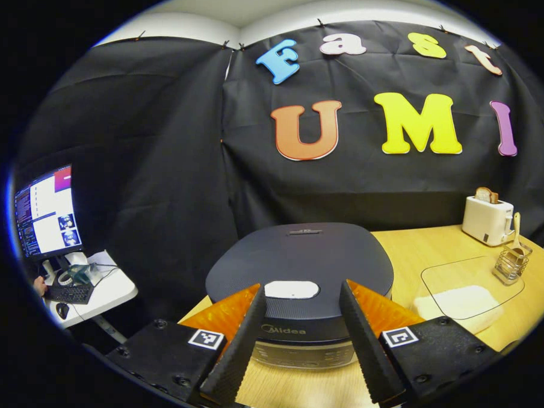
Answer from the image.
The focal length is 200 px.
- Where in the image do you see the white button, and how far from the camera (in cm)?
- (291, 289), 14 cm
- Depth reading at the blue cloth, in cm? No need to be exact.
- No blue cloth in this image.
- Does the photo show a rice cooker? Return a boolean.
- True
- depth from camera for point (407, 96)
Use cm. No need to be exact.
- 48 cm.
